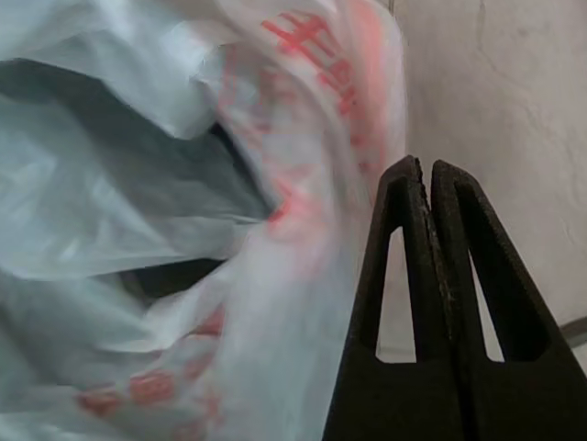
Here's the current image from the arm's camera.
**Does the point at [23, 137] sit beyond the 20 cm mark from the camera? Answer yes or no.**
yes

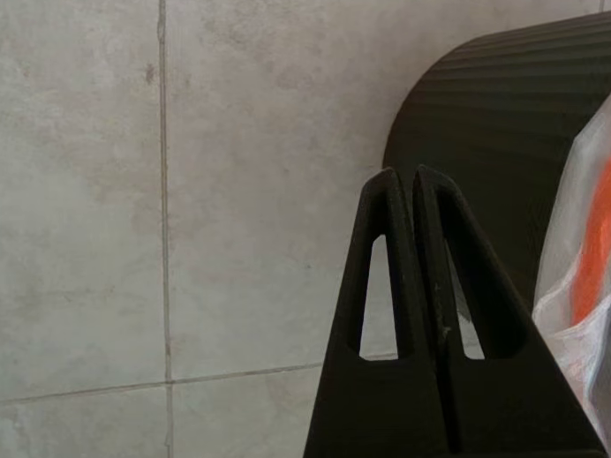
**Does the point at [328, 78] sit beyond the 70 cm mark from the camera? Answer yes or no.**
no

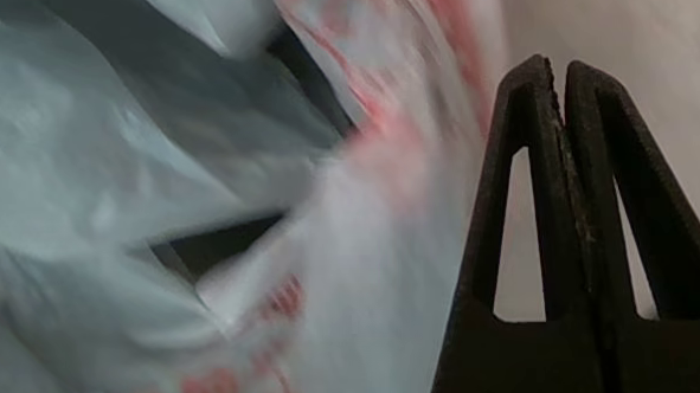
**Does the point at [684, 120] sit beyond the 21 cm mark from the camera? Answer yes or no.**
yes

